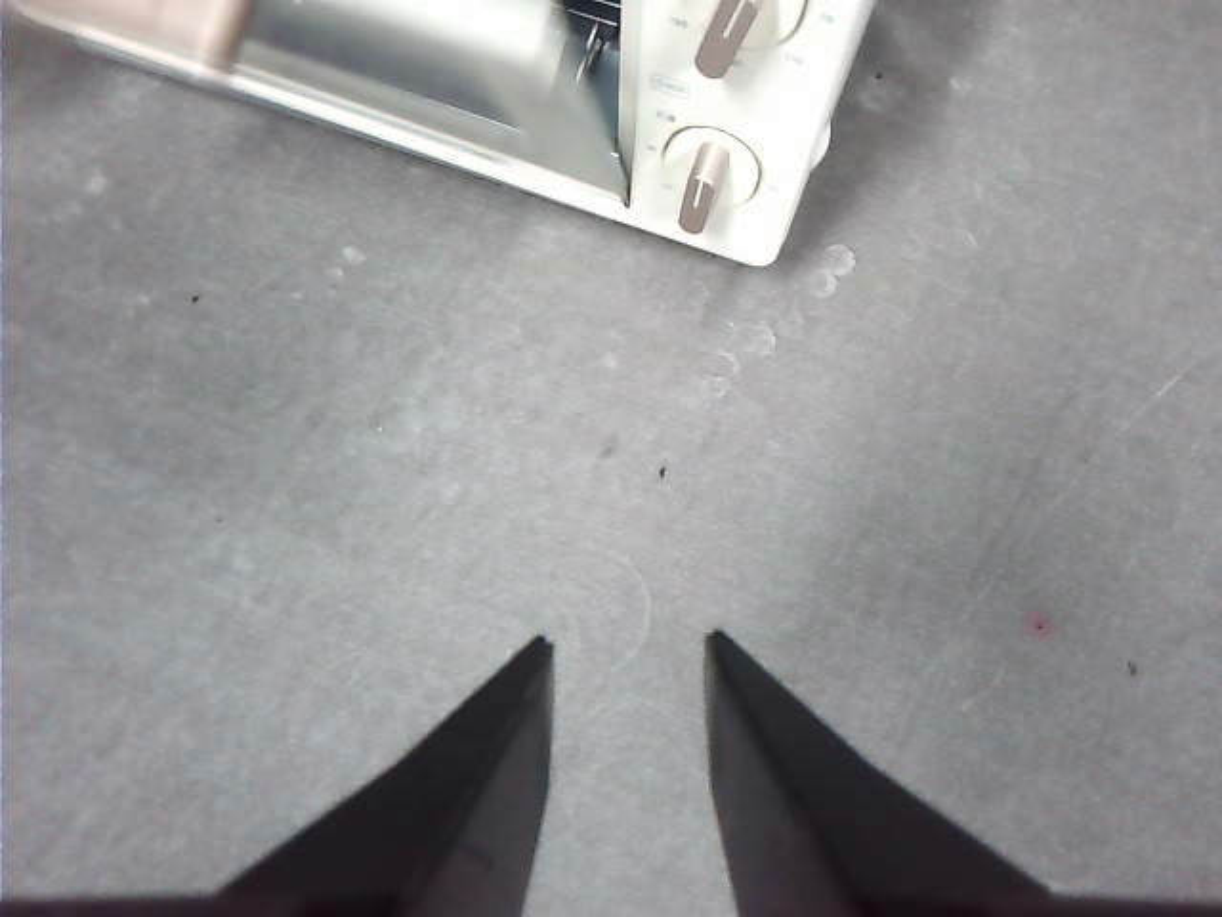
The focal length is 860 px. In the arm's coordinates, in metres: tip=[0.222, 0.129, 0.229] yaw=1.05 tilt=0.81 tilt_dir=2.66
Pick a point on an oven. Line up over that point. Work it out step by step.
Oven: pixel (673, 119)
Going straight down, the gripper lands at: (644, 780)
Offset right in the picture ≈ 0.011 m
Offset up in the picture ≈ 0.207 m
Picture right, in the arm's axes = (cos(yaw), sin(yaw)) = (cos(1.05), sin(1.05)) = (0.498, 0.867)
Picture up, in the arm's axes = (-sin(yaw), cos(yaw)) = (-0.867, 0.498)
Move = offset right · picture right + offset up · picture up = 0.011 · (0.498, 0.867) + 0.207 · (-0.867, 0.498) = (-0.174, 0.113) m
New position = tip + move = (0.222, 0.129) + (-0.174, 0.113) = (0.048, 0.242) m
Distance to move = √((-0.174)² + 0.113²) = 0.207 m
Lined up to begin with (within 0.02 m)? 0.207 ≥ 0.02, so no
